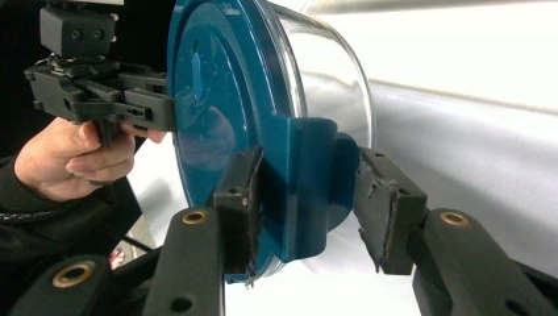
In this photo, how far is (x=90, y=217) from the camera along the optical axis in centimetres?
34.5

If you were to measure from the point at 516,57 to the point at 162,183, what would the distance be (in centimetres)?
40.8

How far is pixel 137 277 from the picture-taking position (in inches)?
2.25

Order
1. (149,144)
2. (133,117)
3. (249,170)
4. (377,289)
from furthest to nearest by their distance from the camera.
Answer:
(149,144) > (133,117) > (377,289) > (249,170)

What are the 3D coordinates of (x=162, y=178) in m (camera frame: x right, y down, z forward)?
(-0.172, 0.031, 0.424)

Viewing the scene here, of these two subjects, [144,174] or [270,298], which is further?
[144,174]

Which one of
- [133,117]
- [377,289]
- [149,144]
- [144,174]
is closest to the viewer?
[377,289]

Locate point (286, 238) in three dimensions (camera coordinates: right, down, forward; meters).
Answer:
(0.002, 0.025, 0.089)

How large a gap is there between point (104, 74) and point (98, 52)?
24mm

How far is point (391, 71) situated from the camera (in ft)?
0.777

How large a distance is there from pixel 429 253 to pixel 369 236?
0.077 ft

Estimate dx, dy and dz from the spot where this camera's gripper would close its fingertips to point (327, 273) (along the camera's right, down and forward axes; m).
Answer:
(0.025, 0.074, 0.087)

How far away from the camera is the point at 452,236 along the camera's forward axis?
0.201 ft

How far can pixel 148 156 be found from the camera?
0.495 meters

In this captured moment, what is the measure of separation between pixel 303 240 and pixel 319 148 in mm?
30

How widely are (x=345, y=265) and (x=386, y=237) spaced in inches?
5.16

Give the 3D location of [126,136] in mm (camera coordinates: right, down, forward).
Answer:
(-144, -20, 270)

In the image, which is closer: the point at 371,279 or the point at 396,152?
the point at 371,279

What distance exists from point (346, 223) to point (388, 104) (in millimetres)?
106

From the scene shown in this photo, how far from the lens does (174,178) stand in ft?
1.317

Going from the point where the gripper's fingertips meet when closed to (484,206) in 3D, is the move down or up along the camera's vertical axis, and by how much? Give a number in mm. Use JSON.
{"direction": "down", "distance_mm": 21}

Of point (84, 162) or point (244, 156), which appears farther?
point (84, 162)

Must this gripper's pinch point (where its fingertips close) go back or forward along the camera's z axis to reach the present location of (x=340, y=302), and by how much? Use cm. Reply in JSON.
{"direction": "forward", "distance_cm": 7.2}

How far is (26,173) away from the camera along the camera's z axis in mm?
273

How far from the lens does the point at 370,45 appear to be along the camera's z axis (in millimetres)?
267

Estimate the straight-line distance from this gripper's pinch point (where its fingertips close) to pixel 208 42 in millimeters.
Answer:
69

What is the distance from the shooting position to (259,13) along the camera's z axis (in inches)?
3.46
